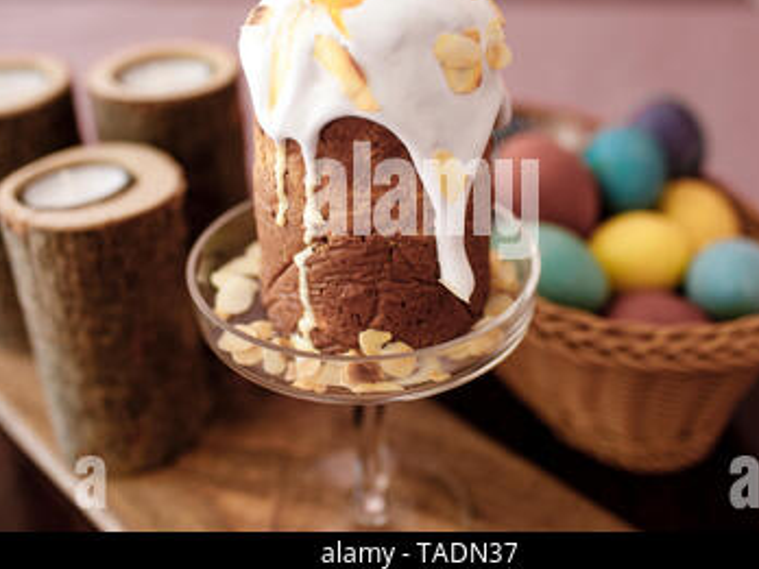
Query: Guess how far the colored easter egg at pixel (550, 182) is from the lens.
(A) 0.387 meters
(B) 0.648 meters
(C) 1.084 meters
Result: (B) 0.648 meters
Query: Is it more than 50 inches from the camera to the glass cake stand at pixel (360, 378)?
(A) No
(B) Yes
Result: (A) No
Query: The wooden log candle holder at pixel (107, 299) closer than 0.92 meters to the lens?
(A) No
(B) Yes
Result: (B) Yes
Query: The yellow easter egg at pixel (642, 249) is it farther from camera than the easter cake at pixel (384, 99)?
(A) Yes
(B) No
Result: (A) Yes
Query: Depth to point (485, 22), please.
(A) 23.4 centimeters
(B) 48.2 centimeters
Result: (B) 48.2 centimeters
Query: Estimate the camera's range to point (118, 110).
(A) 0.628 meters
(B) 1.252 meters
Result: (A) 0.628 meters
